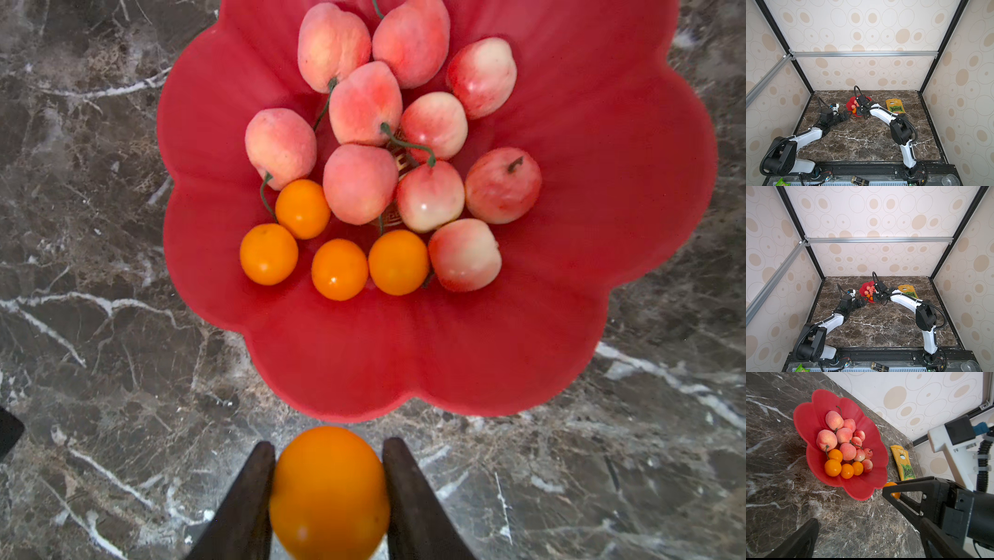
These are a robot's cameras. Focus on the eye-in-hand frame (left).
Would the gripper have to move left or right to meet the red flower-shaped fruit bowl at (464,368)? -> I'd say right.
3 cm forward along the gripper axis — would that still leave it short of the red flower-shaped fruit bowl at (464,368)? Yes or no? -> yes
